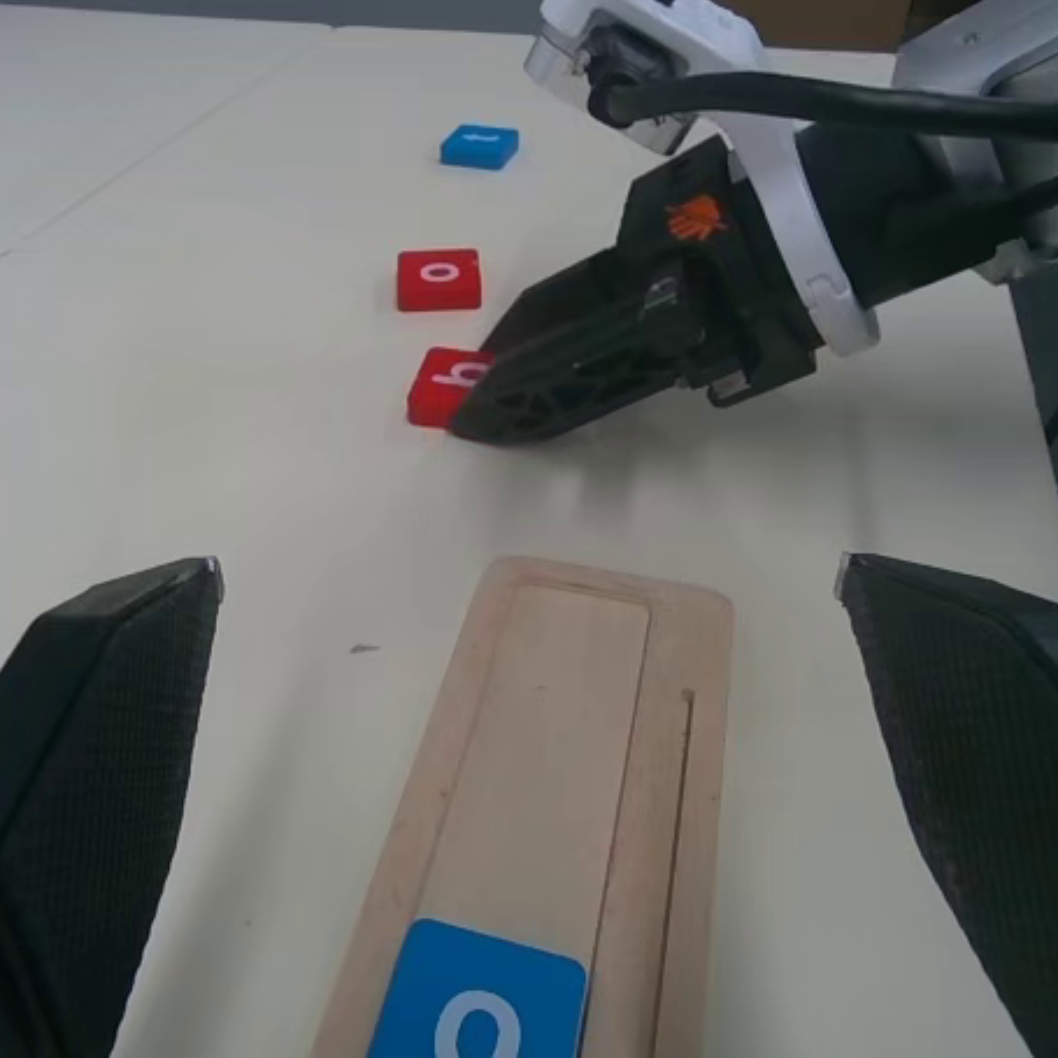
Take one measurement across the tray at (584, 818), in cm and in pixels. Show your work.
Physical span ≈ 6.0 cm
Endpoints: (400, 806), (715, 828)
Span in pixels = √((715 − 400)² + (828 − 806)²) = 316 px
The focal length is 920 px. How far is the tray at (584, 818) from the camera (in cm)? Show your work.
Depth = focal length × physical span / span in pixels = 920 × 6.0 / 316 = 17.5 cm
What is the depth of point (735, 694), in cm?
20.2
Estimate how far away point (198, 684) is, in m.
0.098
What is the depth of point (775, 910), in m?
0.166
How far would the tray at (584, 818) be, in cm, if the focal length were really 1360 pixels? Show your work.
Depth = focal length × physical span / span in pixels = 1360 × 6.0 / 316 = 25.8 cm
